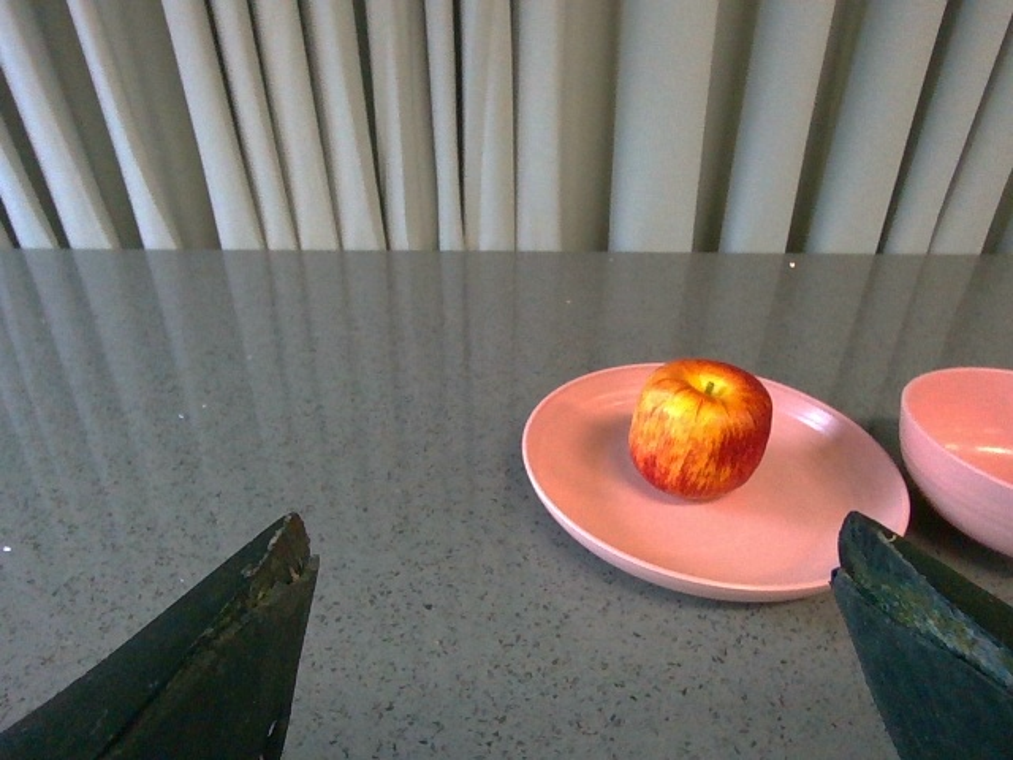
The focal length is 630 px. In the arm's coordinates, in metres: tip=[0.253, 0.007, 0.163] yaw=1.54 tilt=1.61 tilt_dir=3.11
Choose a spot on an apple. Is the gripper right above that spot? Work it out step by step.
Apple: at (701, 412)
Where the gripper would land: below the picture
Offset right in the picture ≈ 0.087 m
Offset up in the picture ≈ 0.180 m
Picture right, in the arm's axes = (cos(yaw), sin(yaw)) = (cos(1.54), sin(1.54)) = (0.031, 1.000)
Picture up, in the arm's axes = (-sin(yaw), cos(yaw)) = (-1.000, 0.031)
Move = offset right · picture right + offset up · picture up = 0.087 · (0.031, 1.000) + 0.180 · (-1.000, 0.031) = (-0.177, 0.093) m
Goal = tip + move = (0.253, 0.007) + (-0.177, 0.093) = (0.076, 0.100) m
Length of the move = √((-0.177)² + 0.093²) = 0.200 m
Lined up (within 0.02 m)? 0.200 ≥ 0.02, so no
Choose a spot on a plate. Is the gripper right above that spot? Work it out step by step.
Plate: at (762, 542)
Where the gripper would land: below the picture
Offset right in the picture ≈ 0.120 m
Offset up in the picture ≈ 0.158 m
Picture right, in the arm's axes = (cos(yaw), sin(yaw)) = (cos(1.54), sin(1.54)) = (0.031, 1.000)
Picture up, in the arm's axes = (-sin(yaw), cos(yaw)) = (-1.000, 0.031)
Move = offset right · picture right + offset up · picture up = 0.120 · (0.031, 1.000) + 0.158 · (-1.000, 0.031) = (-0.154, 0.125) m
Goal = tip + move = (0.253, 0.007) + (-0.154, 0.125) = (0.099, 0.132) m
Length of the move = √((-0.154)² + 0.125²) = 0.198 m
Lined up (within 0.02 m)? 0.198 ≥ 0.02, so no
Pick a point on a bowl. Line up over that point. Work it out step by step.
Bowl: at (958, 407)
Where the gripper would land: below the picture
Offset right in the picture ≈ 0.254 m
Offset up in the picture ≈ 0.232 m
Picture right, in the arm's axes = (cos(yaw), sin(yaw)) = (cos(1.54), sin(1.54)) = (0.031, 1.000)
Picture up, in the arm's axes = (-sin(yaw), cos(yaw)) = (-1.000, 0.031)
Move = offset right · picture right + offset up · picture up = 0.254 · (0.031, 1.000) + 0.232 · (-1.000, 0.031) = (-0.224, 0.261) m
Goal = tip + move = (0.253, 0.007) + (-0.224, 0.261) = (0.029, 0.268) m
Length of the move = √((-0.224)² + 0.261²) = 0.344 m
Lined up already (within 0.02 m)? 0.344 ≥ 0.02, so no
